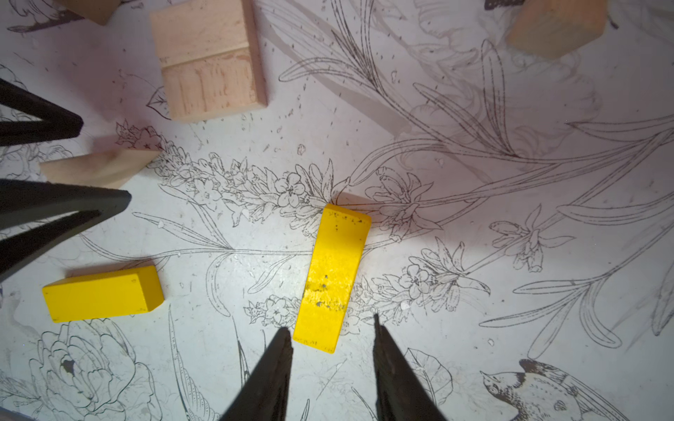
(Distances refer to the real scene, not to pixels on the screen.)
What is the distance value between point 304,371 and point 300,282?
6.8cm

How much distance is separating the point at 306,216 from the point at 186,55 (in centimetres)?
11.6

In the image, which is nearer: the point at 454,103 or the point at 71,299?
the point at 454,103

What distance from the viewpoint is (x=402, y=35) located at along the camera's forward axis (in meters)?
0.137

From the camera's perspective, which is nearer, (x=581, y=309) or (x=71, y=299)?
(x=581, y=309)

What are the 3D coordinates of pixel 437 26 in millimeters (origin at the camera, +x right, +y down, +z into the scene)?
(60, -95, 134)

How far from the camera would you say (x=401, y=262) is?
158 millimetres

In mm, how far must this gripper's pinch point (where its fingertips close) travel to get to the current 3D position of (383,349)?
23

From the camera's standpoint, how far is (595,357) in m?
0.151

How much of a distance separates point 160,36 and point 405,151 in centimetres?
16.2

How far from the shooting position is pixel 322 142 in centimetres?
15.3

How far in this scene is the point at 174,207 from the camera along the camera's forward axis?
0.175 m

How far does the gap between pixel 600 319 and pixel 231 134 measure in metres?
0.261

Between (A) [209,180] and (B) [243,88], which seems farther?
(A) [209,180]

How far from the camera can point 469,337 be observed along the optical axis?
16.0 cm

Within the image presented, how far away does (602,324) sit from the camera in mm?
147

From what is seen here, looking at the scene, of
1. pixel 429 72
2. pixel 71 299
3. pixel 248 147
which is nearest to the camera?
pixel 429 72

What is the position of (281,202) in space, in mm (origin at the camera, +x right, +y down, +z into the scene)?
(-35, -3, 163)

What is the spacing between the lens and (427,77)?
5.46 inches

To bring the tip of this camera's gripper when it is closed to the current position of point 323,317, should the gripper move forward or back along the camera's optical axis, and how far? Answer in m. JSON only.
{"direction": "forward", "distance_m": 0.061}

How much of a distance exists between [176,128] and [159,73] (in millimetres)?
35

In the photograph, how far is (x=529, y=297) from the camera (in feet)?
0.494

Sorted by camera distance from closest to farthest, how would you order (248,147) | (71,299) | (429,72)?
(429,72) < (248,147) < (71,299)

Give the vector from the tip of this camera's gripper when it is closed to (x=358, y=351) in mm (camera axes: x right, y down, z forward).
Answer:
(19, 49, 78)

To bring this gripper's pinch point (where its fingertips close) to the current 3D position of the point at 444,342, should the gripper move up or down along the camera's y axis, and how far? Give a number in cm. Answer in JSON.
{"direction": "down", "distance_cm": 3.7}

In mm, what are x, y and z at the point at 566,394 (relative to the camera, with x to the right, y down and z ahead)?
(157, 117, 158)

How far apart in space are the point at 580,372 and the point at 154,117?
32.8 centimetres
